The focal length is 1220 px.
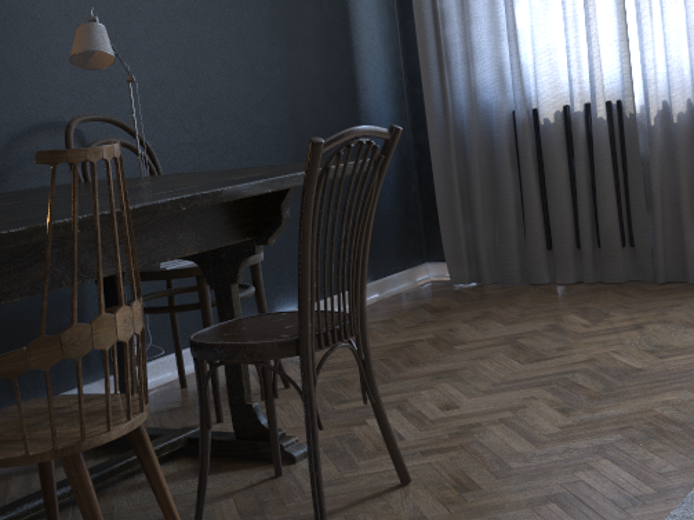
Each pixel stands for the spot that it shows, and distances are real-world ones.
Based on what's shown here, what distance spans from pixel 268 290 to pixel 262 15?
1056 millimetres

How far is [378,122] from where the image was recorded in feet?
17.6

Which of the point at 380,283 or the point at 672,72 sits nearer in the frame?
the point at 672,72

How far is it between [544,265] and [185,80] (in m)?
1.75

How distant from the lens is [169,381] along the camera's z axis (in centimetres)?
415

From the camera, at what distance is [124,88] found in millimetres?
4059

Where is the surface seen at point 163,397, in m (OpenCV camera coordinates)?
(-0.58, 0.44, 3.92)

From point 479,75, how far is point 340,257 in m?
2.80

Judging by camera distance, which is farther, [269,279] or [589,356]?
[269,279]

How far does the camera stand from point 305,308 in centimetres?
249

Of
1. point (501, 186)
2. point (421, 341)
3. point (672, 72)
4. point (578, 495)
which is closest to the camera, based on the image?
point (578, 495)

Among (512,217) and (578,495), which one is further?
(512,217)

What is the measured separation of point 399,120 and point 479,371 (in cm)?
201

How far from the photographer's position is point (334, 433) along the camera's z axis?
10.7 ft

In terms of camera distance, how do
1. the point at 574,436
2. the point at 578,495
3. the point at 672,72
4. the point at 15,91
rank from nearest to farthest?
the point at 578,495 < the point at 574,436 < the point at 15,91 < the point at 672,72

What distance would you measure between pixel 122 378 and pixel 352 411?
65cm

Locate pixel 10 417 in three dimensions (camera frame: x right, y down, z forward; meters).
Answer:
(-0.61, 0.28, 2.24)

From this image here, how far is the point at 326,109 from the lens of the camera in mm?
5031

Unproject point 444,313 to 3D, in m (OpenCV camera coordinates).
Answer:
(0.38, 0.21, 4.77)

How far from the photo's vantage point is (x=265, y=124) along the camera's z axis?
469 cm

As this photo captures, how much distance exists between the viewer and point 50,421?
6.48 feet

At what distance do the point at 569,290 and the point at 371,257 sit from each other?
2.86 feet

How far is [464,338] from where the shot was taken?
4.27m
